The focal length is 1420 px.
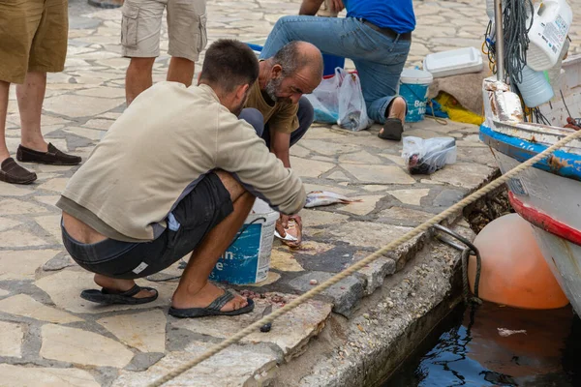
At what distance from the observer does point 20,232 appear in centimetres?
755

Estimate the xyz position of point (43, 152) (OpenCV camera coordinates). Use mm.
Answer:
(-1605, -267, 9214)

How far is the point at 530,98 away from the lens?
8.73m

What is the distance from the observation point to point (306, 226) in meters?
8.12

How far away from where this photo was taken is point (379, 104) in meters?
11.5

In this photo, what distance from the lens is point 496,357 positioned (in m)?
7.80

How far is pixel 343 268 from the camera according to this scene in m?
7.22

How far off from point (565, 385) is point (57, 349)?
3020 mm

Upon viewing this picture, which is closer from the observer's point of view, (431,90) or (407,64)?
(431,90)

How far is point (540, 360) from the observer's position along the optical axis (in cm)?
780

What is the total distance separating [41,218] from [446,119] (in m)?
5.52

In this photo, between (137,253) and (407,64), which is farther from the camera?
(407,64)

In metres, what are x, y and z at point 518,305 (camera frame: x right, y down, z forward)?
(1.36, 0.67, 8.45)

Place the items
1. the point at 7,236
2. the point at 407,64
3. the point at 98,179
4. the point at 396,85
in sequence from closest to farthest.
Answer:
the point at 98,179 → the point at 7,236 → the point at 396,85 → the point at 407,64

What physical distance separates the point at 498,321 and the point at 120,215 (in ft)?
11.5

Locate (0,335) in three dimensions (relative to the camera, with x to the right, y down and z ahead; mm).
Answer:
(-1170, 572, 5730)

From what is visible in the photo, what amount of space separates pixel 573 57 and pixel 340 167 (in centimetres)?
191

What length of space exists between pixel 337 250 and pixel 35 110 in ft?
8.09

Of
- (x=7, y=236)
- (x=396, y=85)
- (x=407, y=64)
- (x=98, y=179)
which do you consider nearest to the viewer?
(x=98, y=179)

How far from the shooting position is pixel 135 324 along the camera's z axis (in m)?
6.02

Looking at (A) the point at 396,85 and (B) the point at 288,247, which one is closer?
(B) the point at 288,247

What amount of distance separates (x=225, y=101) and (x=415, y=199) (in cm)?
338

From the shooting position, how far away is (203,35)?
9.87 m
